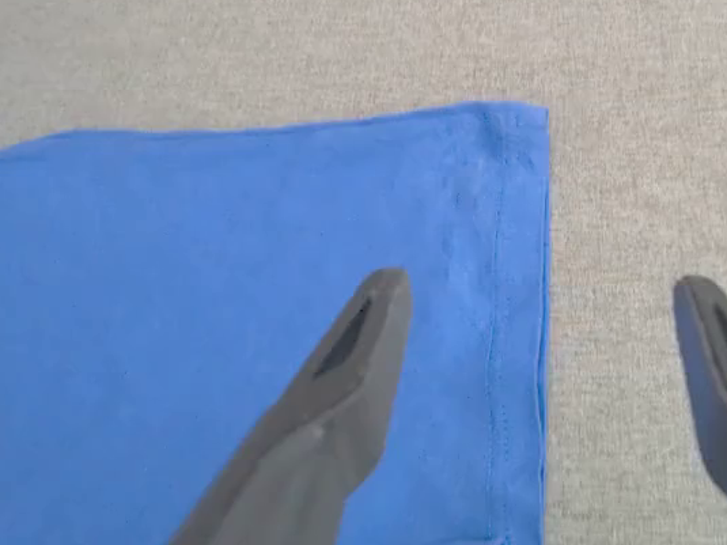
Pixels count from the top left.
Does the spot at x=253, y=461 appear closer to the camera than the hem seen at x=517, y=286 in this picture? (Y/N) Y
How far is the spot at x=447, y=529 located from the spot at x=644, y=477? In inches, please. 2.5 inches
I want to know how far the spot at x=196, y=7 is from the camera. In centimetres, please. 35.0 centimetres
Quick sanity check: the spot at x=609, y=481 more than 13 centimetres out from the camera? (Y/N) Y
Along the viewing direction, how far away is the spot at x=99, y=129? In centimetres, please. 32.7 centimetres
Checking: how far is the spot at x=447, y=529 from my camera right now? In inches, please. 8.5 inches
